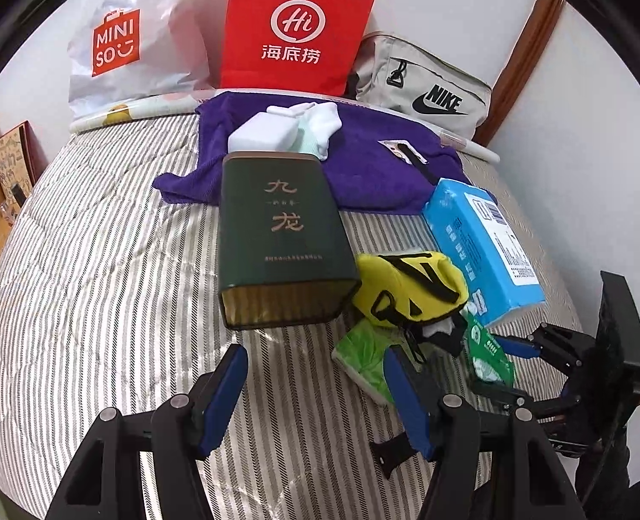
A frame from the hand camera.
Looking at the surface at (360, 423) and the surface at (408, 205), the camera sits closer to the surface at (360, 423).
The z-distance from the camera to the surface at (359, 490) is 12 centimeters.
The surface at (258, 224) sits 15 centimeters from the camera.
